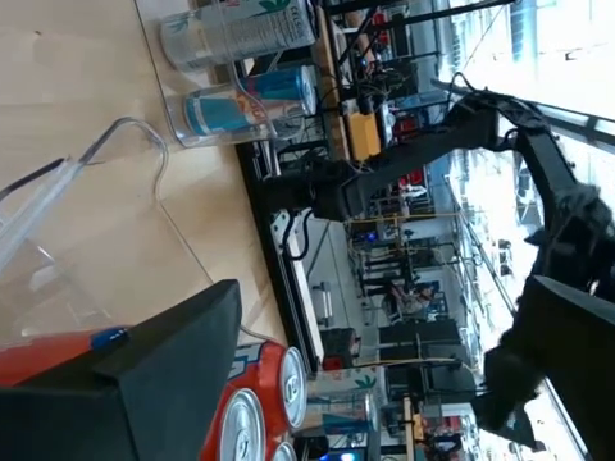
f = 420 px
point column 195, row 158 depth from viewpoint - 0.413 m.
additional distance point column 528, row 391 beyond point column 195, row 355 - 0.322 m.
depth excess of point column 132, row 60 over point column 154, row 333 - 0.260 m.
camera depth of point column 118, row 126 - 0.315 m.
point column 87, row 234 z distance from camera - 0.279 m.
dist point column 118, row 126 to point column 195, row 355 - 0.278 m.
